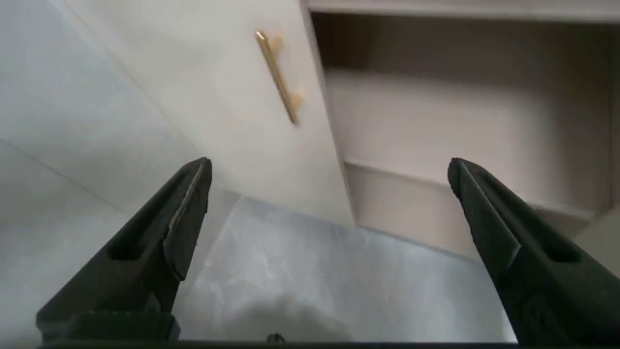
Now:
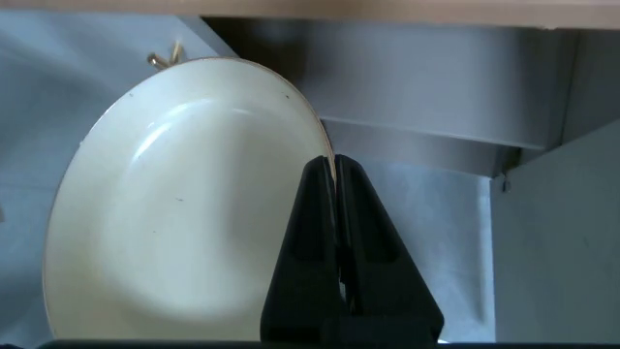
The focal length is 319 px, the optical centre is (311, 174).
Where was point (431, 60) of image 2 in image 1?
[476, 131]
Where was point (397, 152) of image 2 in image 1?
[427, 231]
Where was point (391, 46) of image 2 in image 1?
[439, 116]
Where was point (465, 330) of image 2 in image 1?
out of view
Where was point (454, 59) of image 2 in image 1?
[498, 132]
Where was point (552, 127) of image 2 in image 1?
[603, 195]
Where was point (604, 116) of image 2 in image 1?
out of view
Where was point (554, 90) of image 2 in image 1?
[599, 164]
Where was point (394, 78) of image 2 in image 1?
[442, 140]
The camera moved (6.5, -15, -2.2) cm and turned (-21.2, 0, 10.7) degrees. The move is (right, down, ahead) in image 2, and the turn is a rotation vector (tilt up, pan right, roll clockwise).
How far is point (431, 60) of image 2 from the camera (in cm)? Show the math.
Match in image 1: (476, 131)
Lens distortion: small
Corrected for the turn = (476, 131) rotated by (21.2, 0, -10.7) degrees = (477, -38)
Disparity in y = -38 − 60 = -98 px
Pixels from centre = -38 − 174 = -212 px
Depth = (focal length × move down − pixels from centre × move ahead) / disparity = (319 × (-15) − (-212) × (-2.2)) / (-98) = (-4785 − 466.4) / (-98) = -5251.4 / (-98) = 53.6 cm
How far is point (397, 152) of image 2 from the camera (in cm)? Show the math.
Match in image 1: (427, 231)
Lens distortion: small
Corrected for the turn = (427, 231) rotated by (21.2, 0, -10.7) degrees = (426, 89)
Disparity in y = 89 − 152 = -63 px
Pixels from centre = 89 − 174 = -85 px
Depth = (focal length × move down − pixels from centre × move ahead) / disparity = (319 × (-15) − (-85) × (-2.2)) / (-63) = (-4785 − 187) / (-63) = -4972 / (-63) = 78.9 cm
